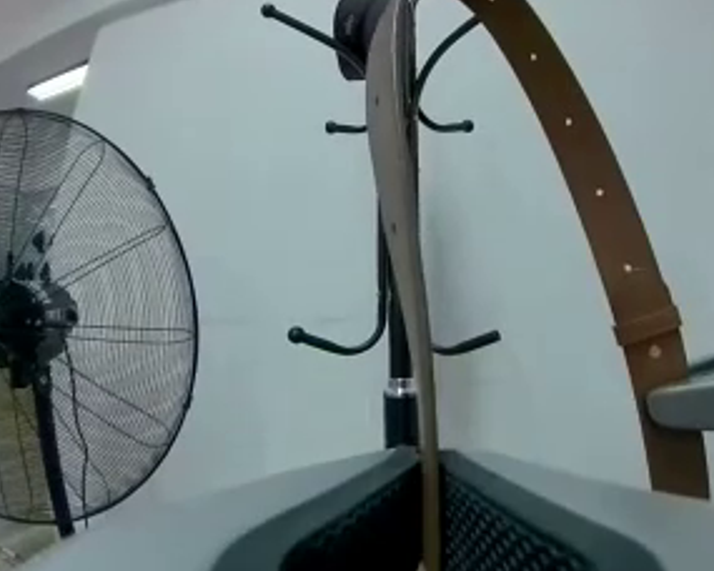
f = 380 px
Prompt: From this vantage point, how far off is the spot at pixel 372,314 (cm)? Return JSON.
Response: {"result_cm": 87}

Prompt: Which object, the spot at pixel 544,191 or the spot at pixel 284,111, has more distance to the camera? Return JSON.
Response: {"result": "spot at pixel 284,111"}

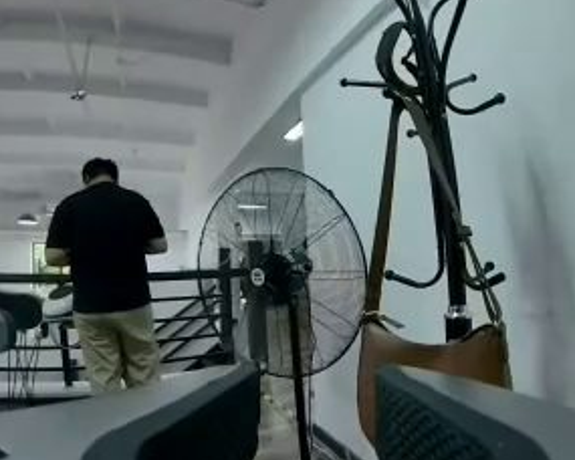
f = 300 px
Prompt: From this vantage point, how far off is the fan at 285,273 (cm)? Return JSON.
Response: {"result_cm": 114}

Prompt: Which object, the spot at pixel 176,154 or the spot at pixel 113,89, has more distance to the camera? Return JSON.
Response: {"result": "spot at pixel 176,154"}

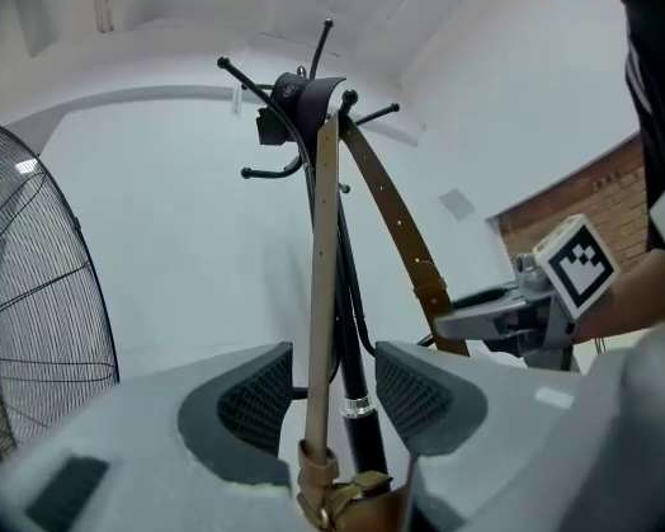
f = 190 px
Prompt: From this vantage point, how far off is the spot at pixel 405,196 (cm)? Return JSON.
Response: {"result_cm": 101}

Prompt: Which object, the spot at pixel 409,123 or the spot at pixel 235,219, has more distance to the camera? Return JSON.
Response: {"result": "spot at pixel 409,123"}

